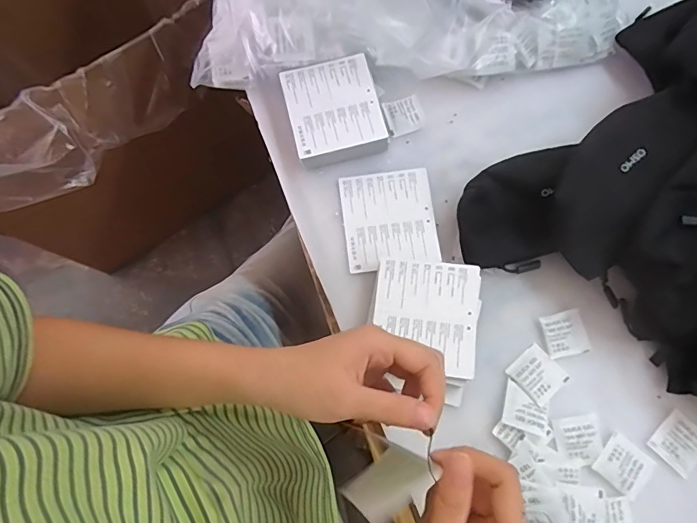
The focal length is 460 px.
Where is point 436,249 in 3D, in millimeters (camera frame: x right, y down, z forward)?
(86, -12, 445)

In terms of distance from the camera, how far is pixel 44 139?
714 mm

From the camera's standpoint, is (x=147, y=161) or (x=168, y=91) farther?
(x=147, y=161)

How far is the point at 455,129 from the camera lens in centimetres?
48.2

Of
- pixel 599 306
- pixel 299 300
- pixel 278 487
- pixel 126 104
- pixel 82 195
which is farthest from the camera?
pixel 82 195

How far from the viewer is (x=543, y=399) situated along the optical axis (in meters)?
0.398

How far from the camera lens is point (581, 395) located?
40.2cm

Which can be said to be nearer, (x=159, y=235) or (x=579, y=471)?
(x=579, y=471)

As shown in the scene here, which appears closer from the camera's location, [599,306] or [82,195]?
[599,306]

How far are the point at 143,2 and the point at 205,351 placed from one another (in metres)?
1.152

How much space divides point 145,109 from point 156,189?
0.225m

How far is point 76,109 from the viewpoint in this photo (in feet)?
2.425

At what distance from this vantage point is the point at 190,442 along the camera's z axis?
0.349 meters

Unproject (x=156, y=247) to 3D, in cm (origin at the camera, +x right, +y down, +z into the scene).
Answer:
(-52.0, -3.9, 126.1)

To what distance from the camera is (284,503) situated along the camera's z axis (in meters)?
0.388

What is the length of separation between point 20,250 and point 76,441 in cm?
129.1

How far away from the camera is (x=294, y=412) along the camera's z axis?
11.32 inches

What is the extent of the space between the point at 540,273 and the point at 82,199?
89.4 centimetres

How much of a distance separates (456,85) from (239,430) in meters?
0.406

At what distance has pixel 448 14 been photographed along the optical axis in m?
0.454

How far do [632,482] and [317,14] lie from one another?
502 mm

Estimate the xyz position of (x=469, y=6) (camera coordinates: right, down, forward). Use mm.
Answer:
(124, -260, 461)

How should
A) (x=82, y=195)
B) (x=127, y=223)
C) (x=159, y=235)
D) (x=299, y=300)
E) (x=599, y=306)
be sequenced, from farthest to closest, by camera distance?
(x=159, y=235), (x=127, y=223), (x=82, y=195), (x=299, y=300), (x=599, y=306)
